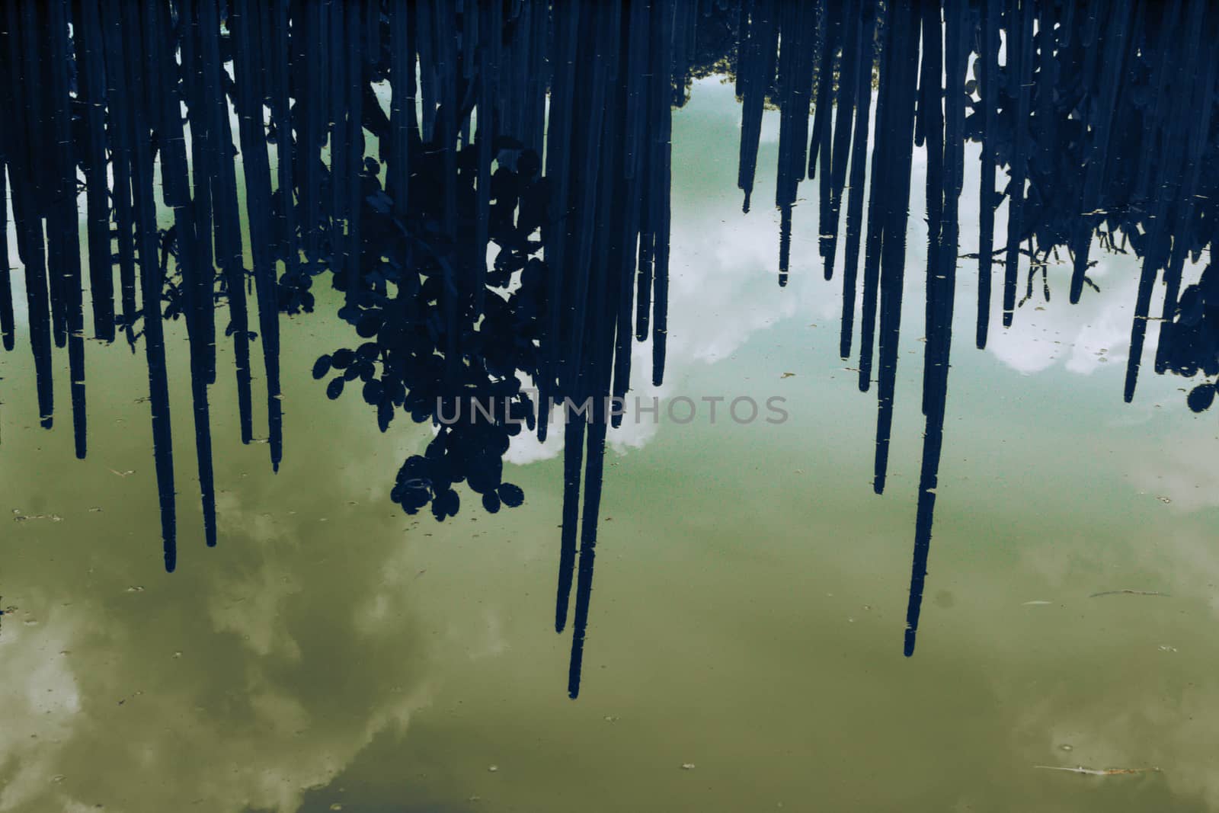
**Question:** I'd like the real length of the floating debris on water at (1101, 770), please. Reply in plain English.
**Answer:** A ruler laid along the floating debris on water at (1101, 770) would read about 0.24 metres.

